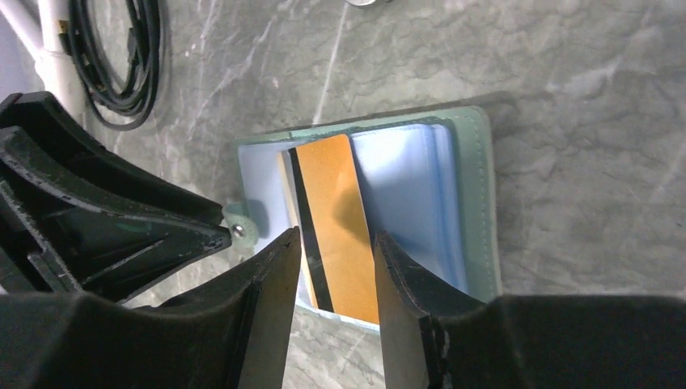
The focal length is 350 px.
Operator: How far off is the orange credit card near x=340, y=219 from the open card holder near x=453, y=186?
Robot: 58 mm
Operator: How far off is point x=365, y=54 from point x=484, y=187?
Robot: 72 mm
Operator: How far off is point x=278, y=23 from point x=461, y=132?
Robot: 108 mm
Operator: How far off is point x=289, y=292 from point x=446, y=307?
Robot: 68 mm
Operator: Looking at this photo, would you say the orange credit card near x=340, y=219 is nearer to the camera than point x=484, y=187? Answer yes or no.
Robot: no
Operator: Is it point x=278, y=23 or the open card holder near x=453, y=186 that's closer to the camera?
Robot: the open card holder near x=453, y=186
